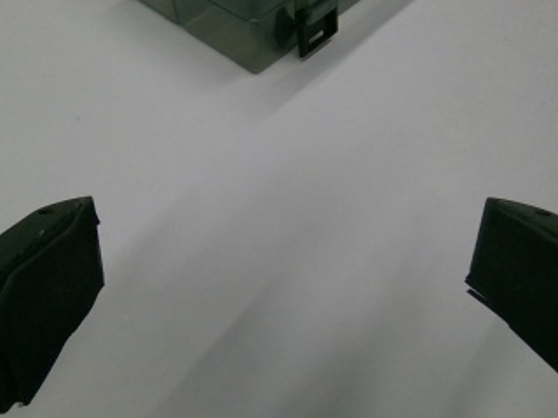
[request] quick check: the spot at column 112, row 230 or the spot at column 117, row 54 closer to cam?
[reply] The spot at column 112, row 230 is nearer the lens.
[request] Which one's further back, the spot at column 197, row 302 or the spot at column 75, row 131?
[reply] The spot at column 75, row 131 is the more distant one.
[request] Is the spot at column 340, row 126 out past 40 cm from the camera?
[reply] nope
[request] Between the spot at column 9, row 293 and the spot at column 199, row 154, which is further from where the shot was taken?
[reply] The spot at column 199, row 154 is further.
[request] What is the Euclidean distance between the spot at column 199, row 154 and the spot at column 112, row 230?
[reply] They're about 5.1 cm apart.
[request] Please compute the straight-line distance between the spot at column 117, row 54 and the spot at column 340, row 126.
[reply] Around 13.4 cm, point to point.
[request] What is the true 3D distance from the spot at column 75, row 131 to the spot at column 197, row 302?
[reply] Close to 11.0 cm.
